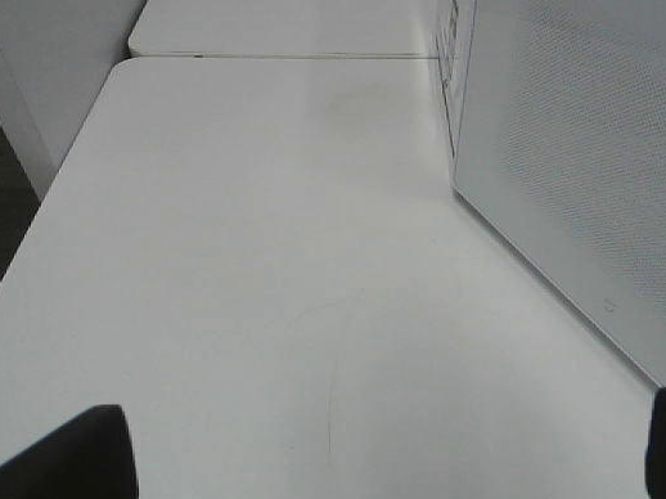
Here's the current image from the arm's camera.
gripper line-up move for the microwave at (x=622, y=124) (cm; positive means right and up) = (13.5, 2.3)
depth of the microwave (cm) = 35.3
